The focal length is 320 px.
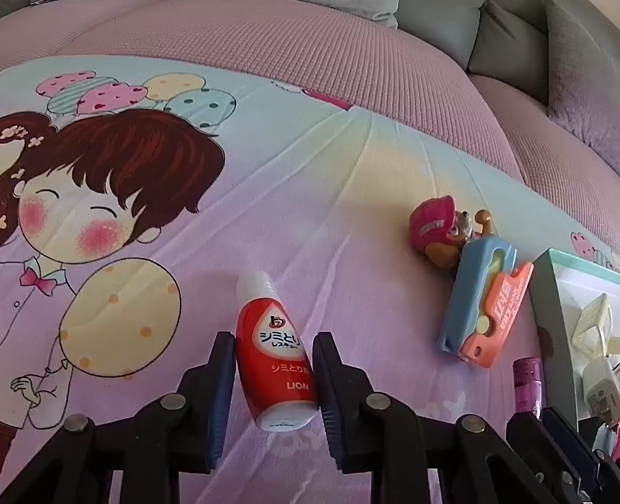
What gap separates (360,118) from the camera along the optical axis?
0.908 feet

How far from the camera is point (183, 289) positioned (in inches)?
5.89

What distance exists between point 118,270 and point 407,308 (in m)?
0.16

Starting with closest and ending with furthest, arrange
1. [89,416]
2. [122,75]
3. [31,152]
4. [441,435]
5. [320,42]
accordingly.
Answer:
[441,435] → [89,416] → [31,152] → [122,75] → [320,42]

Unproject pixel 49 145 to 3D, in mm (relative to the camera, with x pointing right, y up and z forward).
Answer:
(-189, 82, 171)

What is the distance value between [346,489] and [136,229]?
0.17 m

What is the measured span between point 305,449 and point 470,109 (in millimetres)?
470

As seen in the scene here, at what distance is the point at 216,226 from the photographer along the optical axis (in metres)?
0.17

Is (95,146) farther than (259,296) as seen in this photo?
Yes

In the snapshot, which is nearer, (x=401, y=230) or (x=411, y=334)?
(x=411, y=334)

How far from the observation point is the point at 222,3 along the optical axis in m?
0.46

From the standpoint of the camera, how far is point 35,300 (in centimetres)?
12.3

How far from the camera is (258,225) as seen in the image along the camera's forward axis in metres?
0.18

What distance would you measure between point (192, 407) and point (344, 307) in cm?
10.5

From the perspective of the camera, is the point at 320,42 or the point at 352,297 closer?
the point at 352,297

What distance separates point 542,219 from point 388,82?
0.25 metres

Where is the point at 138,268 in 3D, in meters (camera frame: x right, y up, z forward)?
(-0.087, -0.008, 0.149)

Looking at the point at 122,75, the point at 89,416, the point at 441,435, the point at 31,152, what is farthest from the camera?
the point at 122,75

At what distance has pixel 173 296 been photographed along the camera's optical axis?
0.15 m

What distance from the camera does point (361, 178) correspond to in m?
0.23

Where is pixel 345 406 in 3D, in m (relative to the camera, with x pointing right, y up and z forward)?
(0.010, -0.041, 0.080)

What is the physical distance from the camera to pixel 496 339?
0.503 feet

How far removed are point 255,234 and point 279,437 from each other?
106 mm
